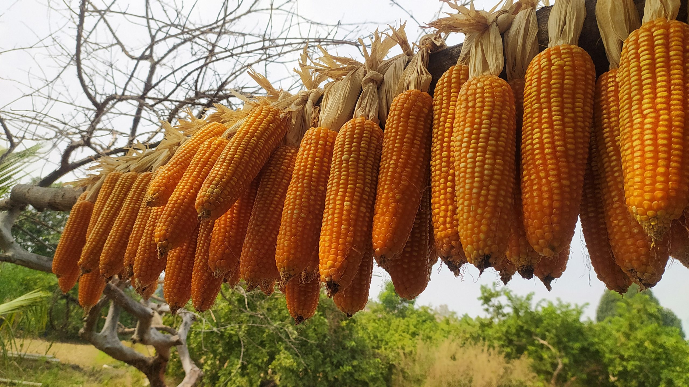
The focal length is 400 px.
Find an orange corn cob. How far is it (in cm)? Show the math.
Pixel: (614, 198)
Opposite edges: (599, 78), (643, 286)
Size in the image = √((643 - 599)² + (286 - 78)²) = 213 px
True size ≈ 16.3 cm
Distance = focal length · true size / size in the image = 400 · 16.3 / 213 = 30.6 cm
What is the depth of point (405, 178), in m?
0.378
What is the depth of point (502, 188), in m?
0.321
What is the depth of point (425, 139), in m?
0.404
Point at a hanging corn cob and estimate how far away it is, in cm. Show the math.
Pixel: (353, 182)
Opposite edges: (331, 295), (376, 33)
Size in the image = √((376 - 331)² + (295 - 33)²) = 266 px
True size ≈ 26.5 cm
Distance = focal length · true size / size in the image = 400 · 26.5 / 266 = 39.8 cm
